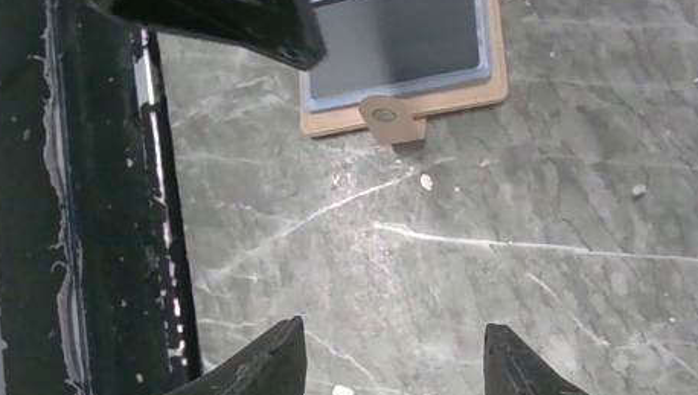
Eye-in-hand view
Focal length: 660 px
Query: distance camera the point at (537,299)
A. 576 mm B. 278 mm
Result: B
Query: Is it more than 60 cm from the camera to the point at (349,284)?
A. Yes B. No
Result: B
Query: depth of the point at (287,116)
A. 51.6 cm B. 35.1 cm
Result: B
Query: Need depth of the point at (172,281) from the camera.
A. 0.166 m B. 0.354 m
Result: B
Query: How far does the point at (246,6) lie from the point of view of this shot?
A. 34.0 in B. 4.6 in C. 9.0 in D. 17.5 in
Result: C
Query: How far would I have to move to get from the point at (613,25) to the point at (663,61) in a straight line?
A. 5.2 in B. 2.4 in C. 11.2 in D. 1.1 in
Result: D
